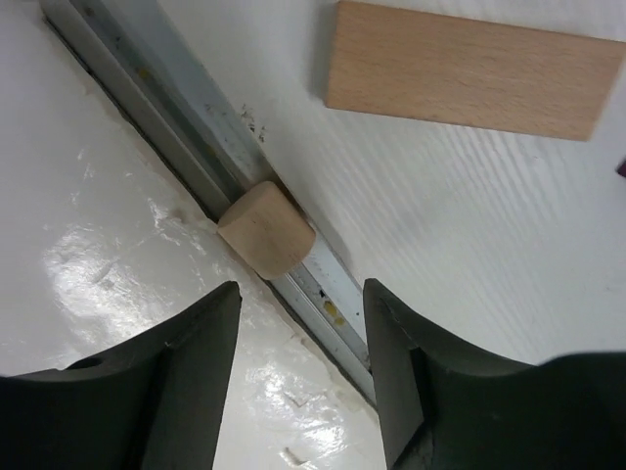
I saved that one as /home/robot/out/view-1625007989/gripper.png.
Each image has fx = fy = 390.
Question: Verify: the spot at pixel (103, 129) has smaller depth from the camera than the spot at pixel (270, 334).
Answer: yes

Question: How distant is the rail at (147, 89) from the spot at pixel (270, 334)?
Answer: 11.2 cm

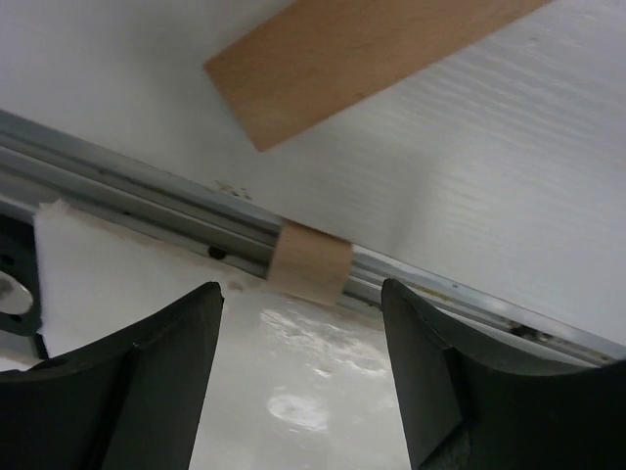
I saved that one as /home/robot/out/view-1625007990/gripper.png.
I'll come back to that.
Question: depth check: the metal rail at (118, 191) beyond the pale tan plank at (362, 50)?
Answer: yes

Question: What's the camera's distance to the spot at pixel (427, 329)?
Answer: 9.2 cm

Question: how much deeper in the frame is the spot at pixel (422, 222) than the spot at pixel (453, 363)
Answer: 7.1 cm

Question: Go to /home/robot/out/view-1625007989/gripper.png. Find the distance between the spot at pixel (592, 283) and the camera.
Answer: 17.1 cm

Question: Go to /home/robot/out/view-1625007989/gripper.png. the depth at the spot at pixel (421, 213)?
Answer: 15.3 cm

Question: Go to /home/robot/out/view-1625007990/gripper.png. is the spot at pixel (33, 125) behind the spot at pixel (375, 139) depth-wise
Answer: yes

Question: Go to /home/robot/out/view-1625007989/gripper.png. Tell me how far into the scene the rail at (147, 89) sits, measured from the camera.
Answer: 14.3 cm

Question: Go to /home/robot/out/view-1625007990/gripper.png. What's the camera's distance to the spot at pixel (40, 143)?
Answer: 16.0 cm

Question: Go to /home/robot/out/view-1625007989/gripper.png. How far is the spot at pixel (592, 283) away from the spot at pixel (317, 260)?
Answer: 12.4 cm

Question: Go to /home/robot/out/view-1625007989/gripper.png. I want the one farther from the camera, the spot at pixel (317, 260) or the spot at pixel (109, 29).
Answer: the spot at pixel (317, 260)

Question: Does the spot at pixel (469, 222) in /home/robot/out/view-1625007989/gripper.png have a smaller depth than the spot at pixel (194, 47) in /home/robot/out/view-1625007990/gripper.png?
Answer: no

